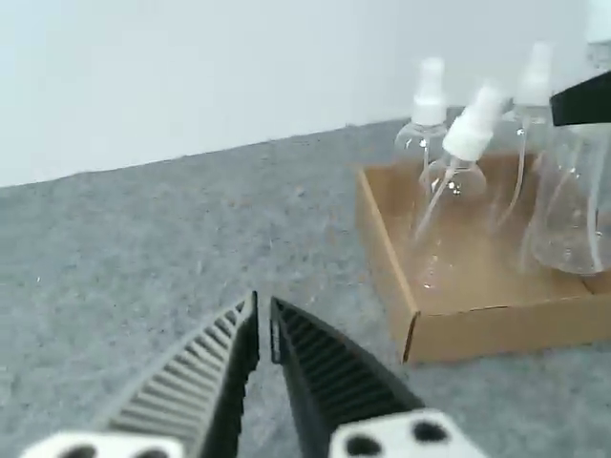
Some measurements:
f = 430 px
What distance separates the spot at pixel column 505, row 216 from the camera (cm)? 40.6cm
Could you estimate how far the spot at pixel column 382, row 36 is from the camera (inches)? 19.9in
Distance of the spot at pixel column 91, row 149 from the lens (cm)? 48.9cm
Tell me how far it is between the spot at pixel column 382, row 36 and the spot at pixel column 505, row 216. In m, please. 0.256m
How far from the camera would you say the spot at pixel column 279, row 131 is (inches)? 21.4in
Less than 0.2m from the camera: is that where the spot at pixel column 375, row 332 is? No
